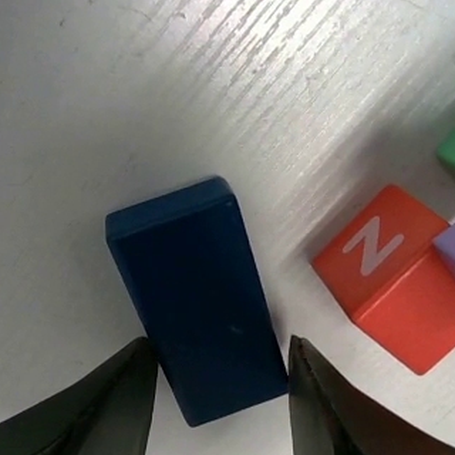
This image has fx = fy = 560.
If I exchange the positions of the blue brick near (x=178, y=243) and the red-orange block near (x=380, y=268), which way does the red-orange block near (x=380, y=268) travel in this photo, right or left? Return JSON.
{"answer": "left"}
After mirroring the image left-to-right, would the blue brick near (x=178, y=243) sit to the left or right of the red-orange block near (x=380, y=268)? Return JSON.
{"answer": "right"}
